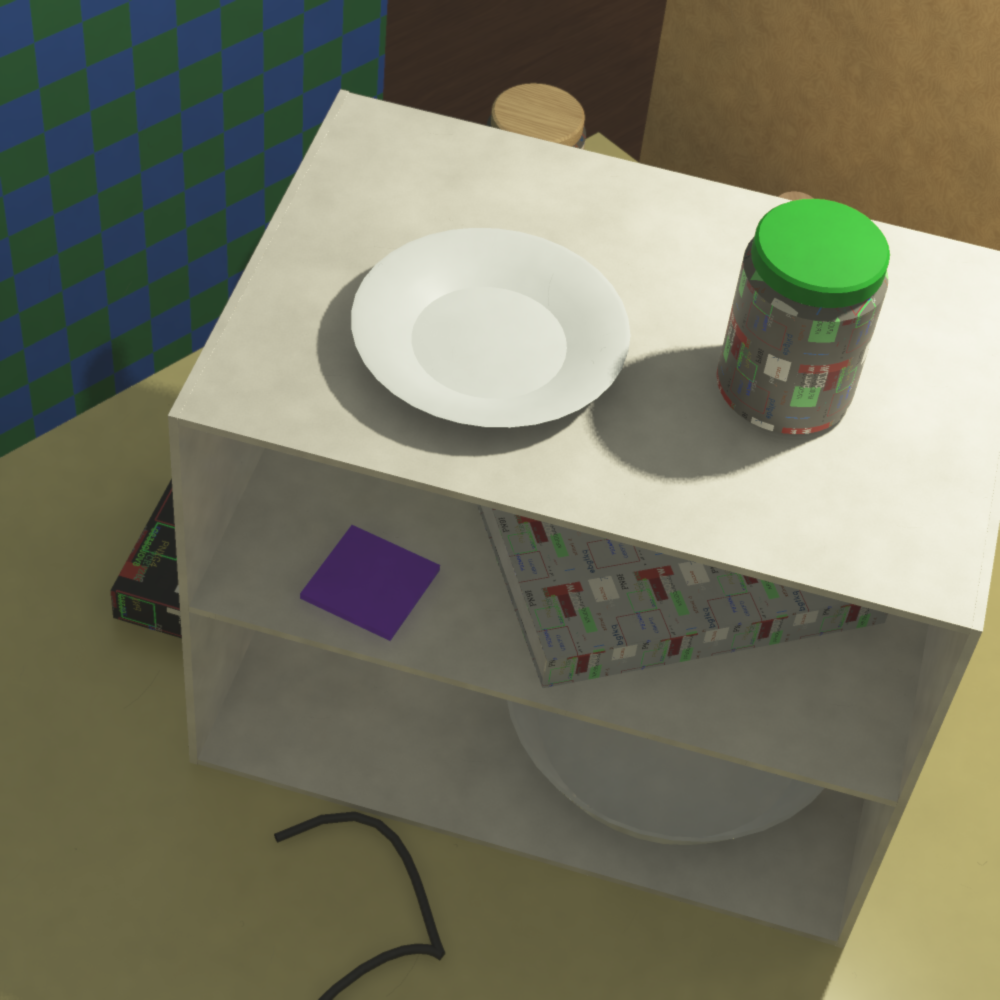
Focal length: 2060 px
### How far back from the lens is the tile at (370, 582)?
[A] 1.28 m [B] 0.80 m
[A] 1.28 m

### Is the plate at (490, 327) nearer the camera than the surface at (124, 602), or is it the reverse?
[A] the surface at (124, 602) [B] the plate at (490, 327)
[B] the plate at (490, 327)

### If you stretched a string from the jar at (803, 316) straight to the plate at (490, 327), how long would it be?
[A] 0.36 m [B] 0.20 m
[B] 0.20 m

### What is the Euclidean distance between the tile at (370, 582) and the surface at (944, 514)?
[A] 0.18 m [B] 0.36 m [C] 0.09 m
[B] 0.36 m

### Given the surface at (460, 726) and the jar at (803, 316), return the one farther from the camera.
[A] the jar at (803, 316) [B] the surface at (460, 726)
[B] the surface at (460, 726)

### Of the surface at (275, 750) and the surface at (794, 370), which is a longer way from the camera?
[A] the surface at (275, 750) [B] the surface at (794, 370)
[A] the surface at (275, 750)

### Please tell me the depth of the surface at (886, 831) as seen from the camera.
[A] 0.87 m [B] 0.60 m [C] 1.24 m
[C] 1.24 m

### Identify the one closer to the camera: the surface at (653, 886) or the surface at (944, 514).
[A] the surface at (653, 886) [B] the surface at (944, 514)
[B] the surface at (944, 514)

